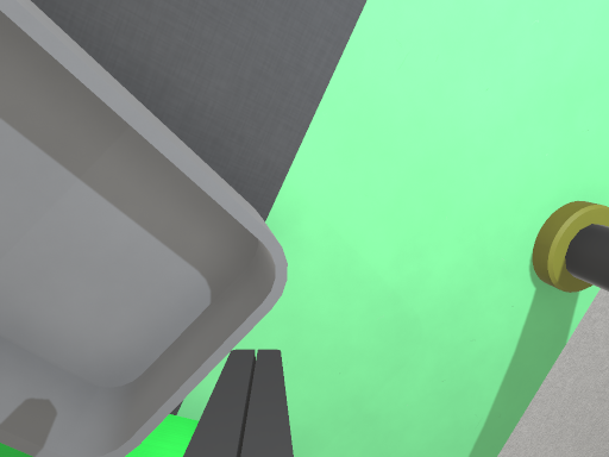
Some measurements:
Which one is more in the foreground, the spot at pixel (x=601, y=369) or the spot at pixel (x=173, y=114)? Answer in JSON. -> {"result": "spot at pixel (x=173, y=114)"}
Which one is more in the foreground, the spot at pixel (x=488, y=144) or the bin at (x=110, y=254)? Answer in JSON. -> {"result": "bin at (x=110, y=254)"}
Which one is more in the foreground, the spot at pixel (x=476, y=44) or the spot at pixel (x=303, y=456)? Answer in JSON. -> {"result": "spot at pixel (x=476, y=44)"}
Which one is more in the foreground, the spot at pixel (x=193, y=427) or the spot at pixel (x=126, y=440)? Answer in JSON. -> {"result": "spot at pixel (x=126, y=440)"}
